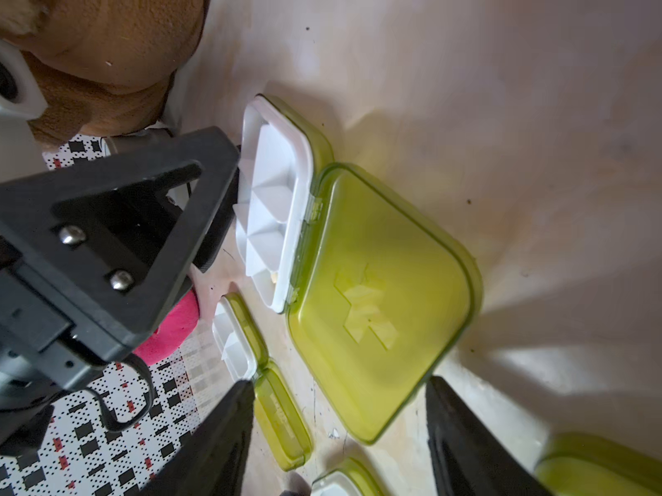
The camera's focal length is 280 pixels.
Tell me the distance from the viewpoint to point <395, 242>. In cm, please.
I'd say 10cm.
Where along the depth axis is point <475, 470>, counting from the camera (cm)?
About 7cm from the camera.
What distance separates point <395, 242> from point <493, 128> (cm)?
My estimate is 4cm.
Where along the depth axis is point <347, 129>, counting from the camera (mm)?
114mm, roughly.
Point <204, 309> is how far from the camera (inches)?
It's about 14in away.
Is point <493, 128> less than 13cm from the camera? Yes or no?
Yes.
